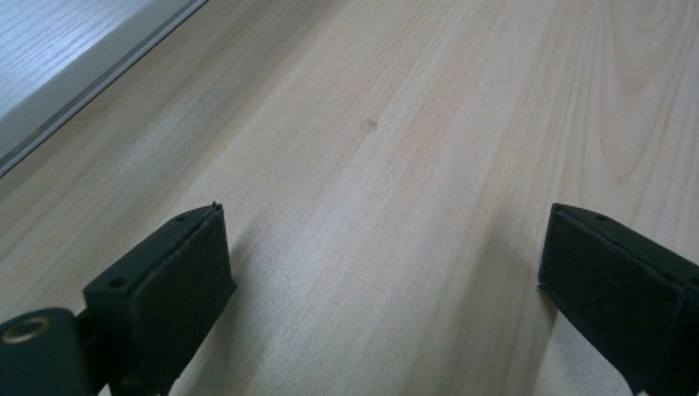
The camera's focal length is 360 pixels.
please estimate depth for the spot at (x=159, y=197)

11.2 cm

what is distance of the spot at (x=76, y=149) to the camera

12.0 cm

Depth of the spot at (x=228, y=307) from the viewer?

9.6 cm

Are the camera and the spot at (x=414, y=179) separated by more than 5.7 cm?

yes

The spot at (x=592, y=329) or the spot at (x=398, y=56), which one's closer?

the spot at (x=592, y=329)

